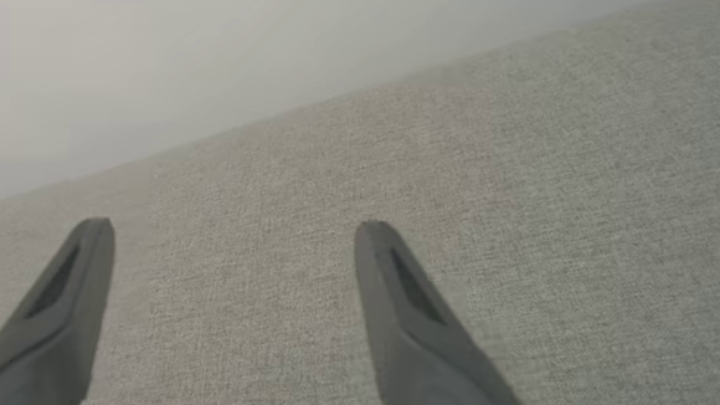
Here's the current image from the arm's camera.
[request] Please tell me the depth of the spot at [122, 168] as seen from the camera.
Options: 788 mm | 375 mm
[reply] 375 mm
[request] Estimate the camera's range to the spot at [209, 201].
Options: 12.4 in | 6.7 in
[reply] 12.4 in
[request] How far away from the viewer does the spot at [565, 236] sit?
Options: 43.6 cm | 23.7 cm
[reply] 23.7 cm
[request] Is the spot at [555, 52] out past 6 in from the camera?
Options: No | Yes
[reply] Yes
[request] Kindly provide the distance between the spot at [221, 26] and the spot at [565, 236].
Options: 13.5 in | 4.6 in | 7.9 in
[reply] 13.5 in
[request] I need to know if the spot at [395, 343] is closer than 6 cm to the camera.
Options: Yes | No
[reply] No
